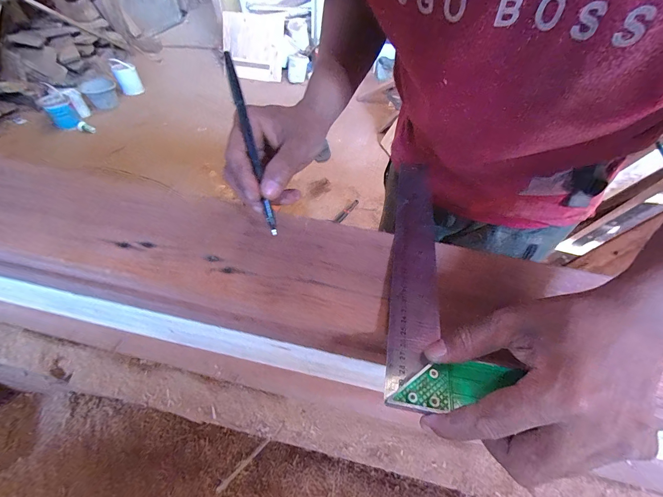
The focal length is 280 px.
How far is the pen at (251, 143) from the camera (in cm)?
24.6
